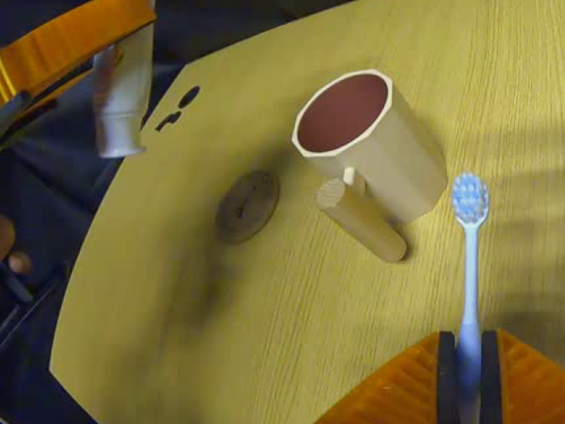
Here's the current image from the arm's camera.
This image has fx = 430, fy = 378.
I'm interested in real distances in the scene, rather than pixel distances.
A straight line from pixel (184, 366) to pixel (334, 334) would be 203mm long.
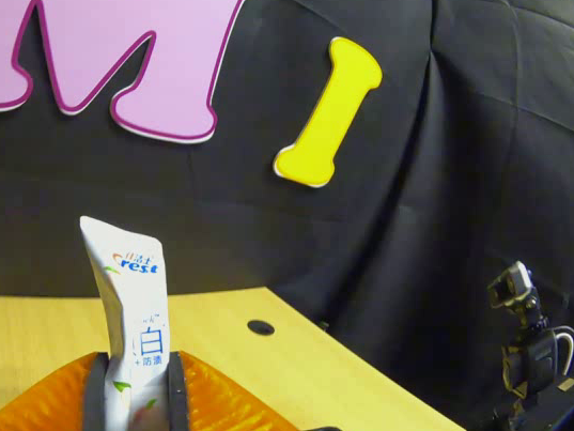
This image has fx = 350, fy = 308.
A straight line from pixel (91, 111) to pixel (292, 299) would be 689mm long.
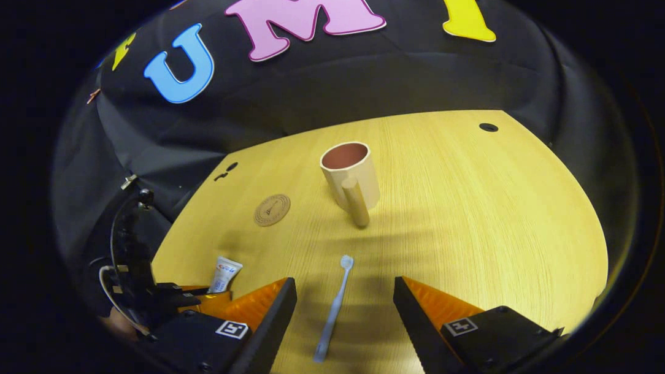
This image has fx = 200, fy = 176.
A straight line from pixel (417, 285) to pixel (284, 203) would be 338mm long.
